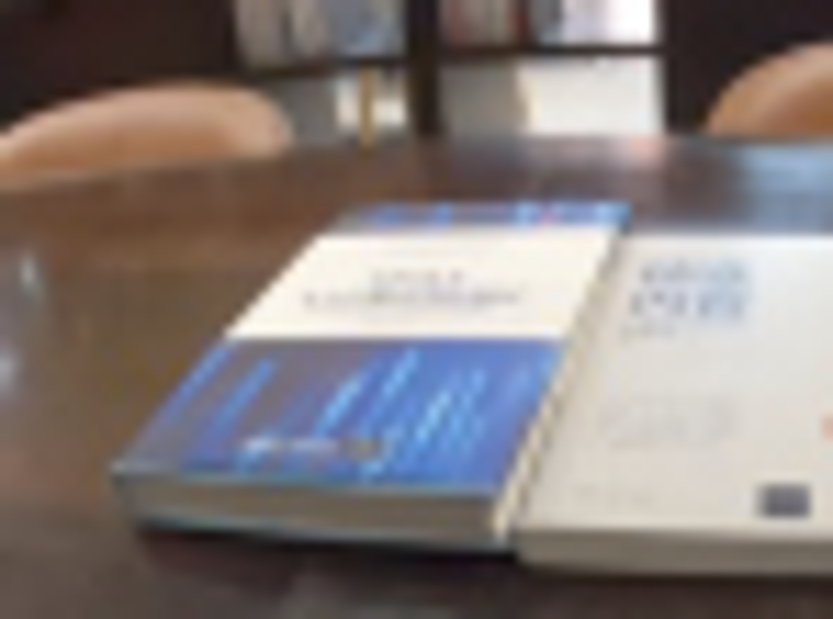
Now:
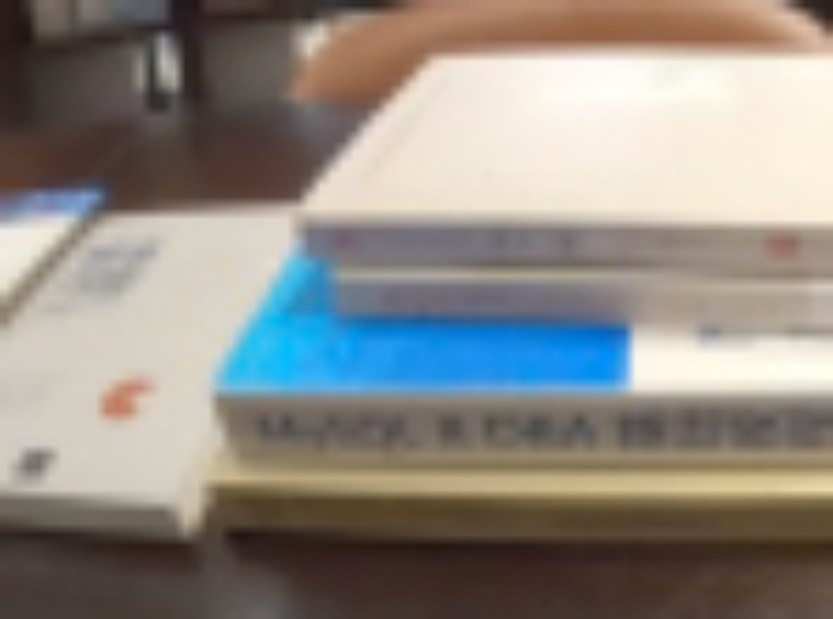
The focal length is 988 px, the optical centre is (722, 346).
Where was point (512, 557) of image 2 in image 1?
out of view
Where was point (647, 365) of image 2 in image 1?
out of view
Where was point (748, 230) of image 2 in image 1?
out of view
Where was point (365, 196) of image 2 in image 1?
out of view
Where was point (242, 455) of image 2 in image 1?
out of view
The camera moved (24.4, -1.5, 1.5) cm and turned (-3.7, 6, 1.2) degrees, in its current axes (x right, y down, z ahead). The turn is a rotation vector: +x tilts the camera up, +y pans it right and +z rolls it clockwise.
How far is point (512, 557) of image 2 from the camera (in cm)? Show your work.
Same point in image 1: out of view, so can't triangulate
Estimated depth ≈ 30.3 cm
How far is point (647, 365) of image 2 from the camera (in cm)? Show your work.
Same point in image 1: out of view, so can't triangulate
Estimated depth ≈ 30.1 cm
